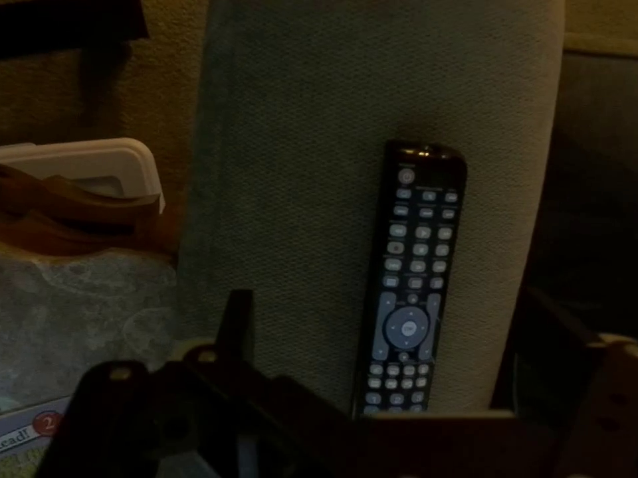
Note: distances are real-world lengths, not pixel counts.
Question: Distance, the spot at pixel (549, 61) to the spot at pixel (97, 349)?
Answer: 415 mm

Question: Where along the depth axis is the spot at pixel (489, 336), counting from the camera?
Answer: 346 mm

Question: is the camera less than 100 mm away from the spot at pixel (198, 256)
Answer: No

